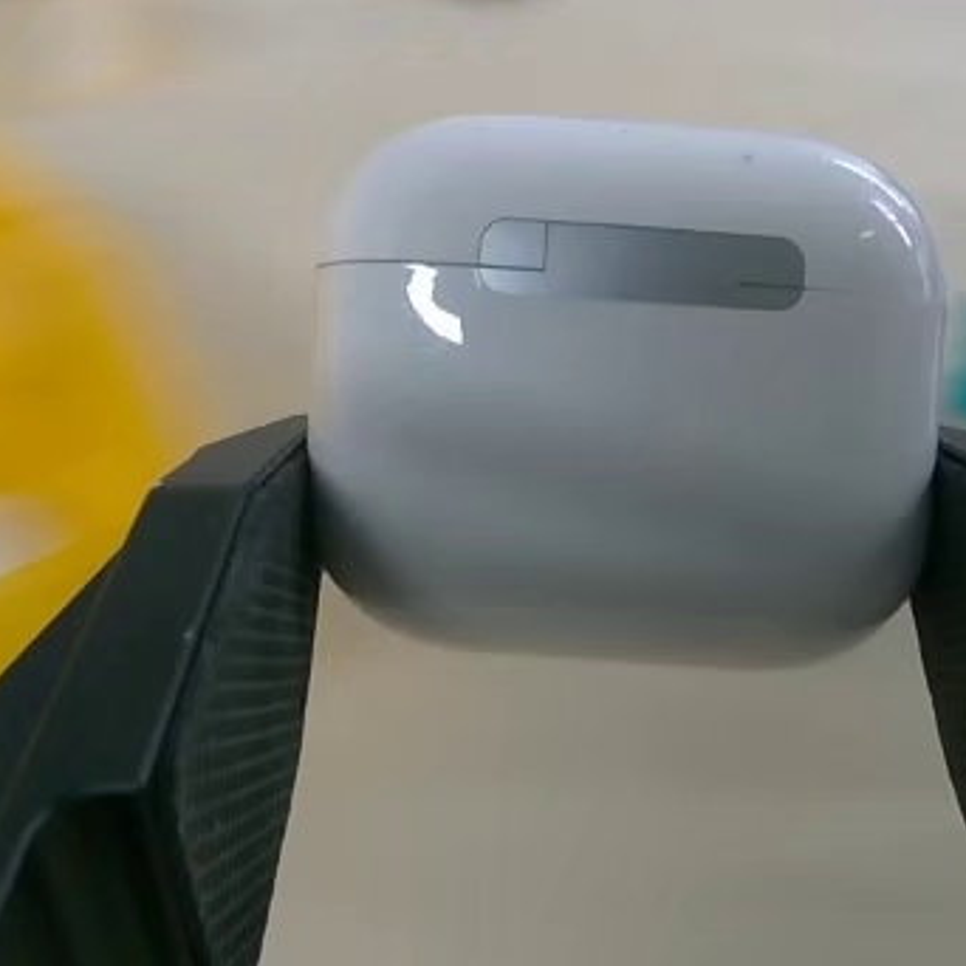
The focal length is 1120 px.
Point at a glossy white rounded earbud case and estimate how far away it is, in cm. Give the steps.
Position in the image: (628, 408)
Edges: (317, 371), (935, 406)
Apparent span = sqrt((935 - 317)**2 + (406 - 371)**2) = 619 px
Real span ~ 4.9 cm
Distance = focal length * real span / apparent span = 1120 * 4.9 / 619 = 8.9 cm
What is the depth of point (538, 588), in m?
0.09
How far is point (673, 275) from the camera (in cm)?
8.6
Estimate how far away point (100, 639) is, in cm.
6.5
